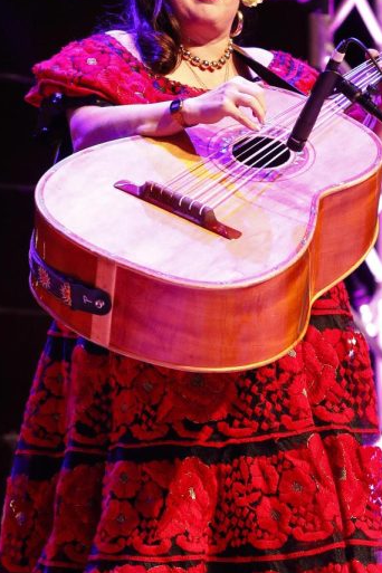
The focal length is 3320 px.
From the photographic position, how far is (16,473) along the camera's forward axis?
6.59m

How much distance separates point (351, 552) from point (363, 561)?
3 cm

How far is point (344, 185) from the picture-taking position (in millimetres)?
6194

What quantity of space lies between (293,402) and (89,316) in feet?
2.02

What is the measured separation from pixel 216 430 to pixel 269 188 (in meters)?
0.46

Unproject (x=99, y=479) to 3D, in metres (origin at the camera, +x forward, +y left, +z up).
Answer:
(6.33, 0.17, -0.37)

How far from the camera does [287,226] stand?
5935 mm

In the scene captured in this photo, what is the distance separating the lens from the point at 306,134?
18.8ft

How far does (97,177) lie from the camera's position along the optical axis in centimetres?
609

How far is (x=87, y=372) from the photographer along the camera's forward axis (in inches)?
249

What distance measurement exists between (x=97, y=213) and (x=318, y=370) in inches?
28.2

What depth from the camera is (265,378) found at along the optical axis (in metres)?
6.20

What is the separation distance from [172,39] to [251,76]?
0.79ft

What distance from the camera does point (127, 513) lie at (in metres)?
6.07

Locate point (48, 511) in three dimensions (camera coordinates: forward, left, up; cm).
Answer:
(651, 28, -44)

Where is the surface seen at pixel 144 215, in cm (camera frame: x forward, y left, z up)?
(591, 8, 13)

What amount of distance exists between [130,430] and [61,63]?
32.8 inches

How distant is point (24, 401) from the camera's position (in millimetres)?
8924
